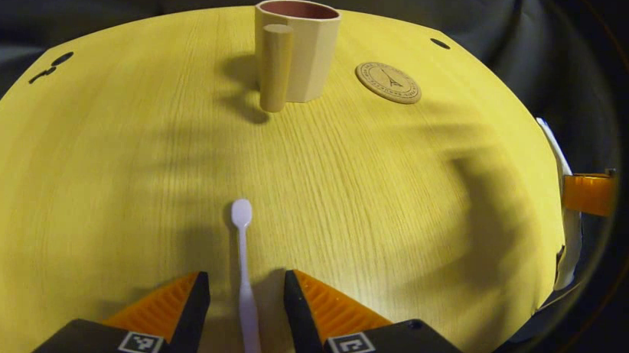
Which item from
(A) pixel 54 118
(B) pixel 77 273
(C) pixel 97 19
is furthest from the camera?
(C) pixel 97 19

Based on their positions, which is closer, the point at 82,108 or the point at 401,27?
the point at 82,108

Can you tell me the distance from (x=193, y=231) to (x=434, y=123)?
27.8cm

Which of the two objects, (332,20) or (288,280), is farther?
(332,20)

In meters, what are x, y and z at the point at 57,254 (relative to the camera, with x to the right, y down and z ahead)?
(-0.187, 0.073, 0.099)

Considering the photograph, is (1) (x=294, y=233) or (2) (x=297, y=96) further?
(2) (x=297, y=96)

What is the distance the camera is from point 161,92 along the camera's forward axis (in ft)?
0.680

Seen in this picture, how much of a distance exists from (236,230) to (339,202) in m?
0.079

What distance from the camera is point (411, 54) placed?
363 mm

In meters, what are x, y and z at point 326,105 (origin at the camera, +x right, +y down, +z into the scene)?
(0.015, -0.081, 0.239)

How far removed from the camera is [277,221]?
0.539ft

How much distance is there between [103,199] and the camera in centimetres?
13.6

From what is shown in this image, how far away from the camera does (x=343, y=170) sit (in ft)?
0.654

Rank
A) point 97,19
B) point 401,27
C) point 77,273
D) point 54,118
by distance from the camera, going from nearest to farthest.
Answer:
point 77,273, point 54,118, point 97,19, point 401,27

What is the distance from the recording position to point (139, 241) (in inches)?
5.13

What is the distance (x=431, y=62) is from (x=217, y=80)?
1.215ft

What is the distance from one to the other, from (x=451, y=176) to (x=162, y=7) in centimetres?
58.6

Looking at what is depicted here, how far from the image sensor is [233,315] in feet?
0.405

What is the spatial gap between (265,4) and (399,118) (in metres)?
0.186

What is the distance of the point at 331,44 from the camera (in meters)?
0.189

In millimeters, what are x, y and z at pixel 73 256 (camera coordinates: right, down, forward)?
(-169, 71, 105)

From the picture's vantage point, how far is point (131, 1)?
260 mm
